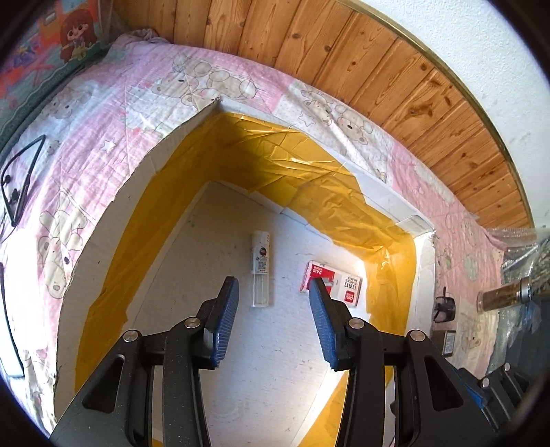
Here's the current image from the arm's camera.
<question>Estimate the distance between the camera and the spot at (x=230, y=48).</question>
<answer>340 mm</answer>
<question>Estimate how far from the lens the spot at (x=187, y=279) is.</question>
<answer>197 mm</answer>
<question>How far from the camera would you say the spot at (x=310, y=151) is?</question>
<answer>153 mm</answer>
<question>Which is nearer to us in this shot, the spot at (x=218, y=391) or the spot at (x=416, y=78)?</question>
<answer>The spot at (x=218, y=391)</answer>
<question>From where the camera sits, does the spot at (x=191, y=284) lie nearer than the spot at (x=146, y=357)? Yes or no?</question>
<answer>No</answer>
